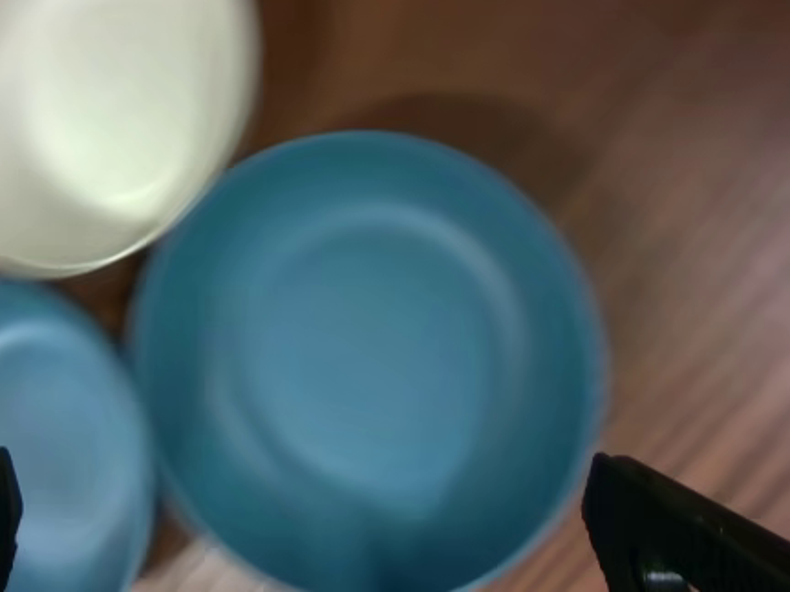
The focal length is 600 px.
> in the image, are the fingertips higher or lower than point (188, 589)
higher
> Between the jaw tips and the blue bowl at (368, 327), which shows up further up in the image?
the blue bowl at (368, 327)
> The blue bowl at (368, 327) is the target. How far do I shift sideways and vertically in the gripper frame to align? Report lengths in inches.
1.0 in to the right, 3.3 in down
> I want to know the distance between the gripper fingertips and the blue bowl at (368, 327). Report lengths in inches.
about 8.0 in
